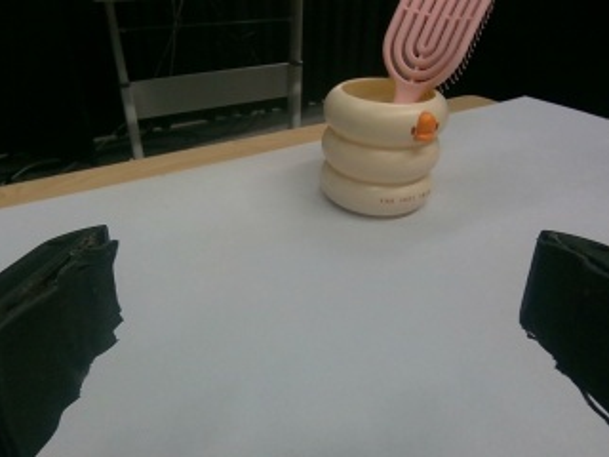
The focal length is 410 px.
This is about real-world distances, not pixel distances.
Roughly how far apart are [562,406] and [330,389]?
0.12 m

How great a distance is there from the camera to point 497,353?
24.8 centimetres

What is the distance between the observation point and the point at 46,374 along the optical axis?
6.4 cm

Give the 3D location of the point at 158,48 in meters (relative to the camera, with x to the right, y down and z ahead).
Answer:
(-0.655, -0.808, 1.813)

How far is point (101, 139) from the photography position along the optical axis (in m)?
1.83

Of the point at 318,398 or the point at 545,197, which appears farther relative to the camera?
the point at 545,197

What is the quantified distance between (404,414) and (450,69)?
26.4 centimetres

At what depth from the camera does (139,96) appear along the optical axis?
5.334 ft

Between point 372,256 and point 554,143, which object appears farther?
point 554,143

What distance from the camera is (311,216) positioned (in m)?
0.37

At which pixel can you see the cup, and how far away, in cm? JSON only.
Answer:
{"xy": [383, 147], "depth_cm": 33.0}

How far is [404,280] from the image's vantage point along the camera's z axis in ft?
0.98

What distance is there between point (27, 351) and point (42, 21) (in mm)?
1721

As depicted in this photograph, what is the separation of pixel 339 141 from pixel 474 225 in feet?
0.45

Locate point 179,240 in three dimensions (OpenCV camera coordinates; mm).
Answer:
(-101, 10, 328)

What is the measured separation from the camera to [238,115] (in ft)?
7.54

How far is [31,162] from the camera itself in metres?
1.73

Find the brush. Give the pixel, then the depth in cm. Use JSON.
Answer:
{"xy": [432, 39], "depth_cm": 33.9}

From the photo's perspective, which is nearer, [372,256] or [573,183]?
[372,256]
